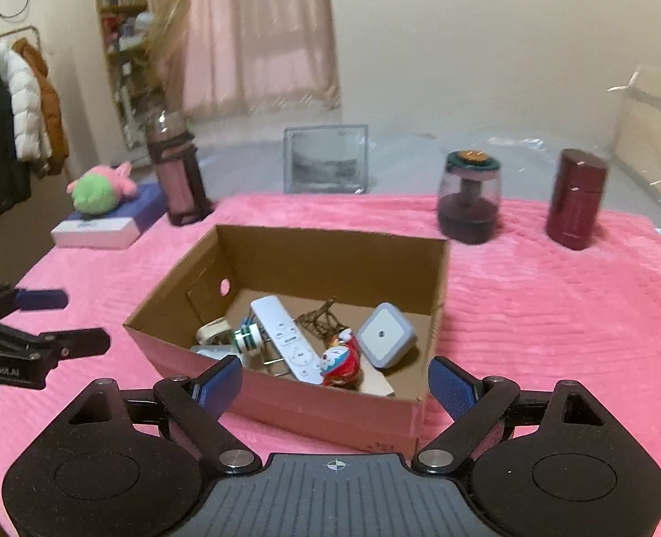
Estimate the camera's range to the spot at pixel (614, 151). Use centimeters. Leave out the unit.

103.2

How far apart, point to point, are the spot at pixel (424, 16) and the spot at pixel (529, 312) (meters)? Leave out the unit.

1.123

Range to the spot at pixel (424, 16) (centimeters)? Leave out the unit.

96.1

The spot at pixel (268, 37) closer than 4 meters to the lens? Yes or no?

yes

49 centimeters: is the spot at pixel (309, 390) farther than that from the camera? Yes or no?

no

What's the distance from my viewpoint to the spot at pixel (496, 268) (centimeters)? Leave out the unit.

52.3

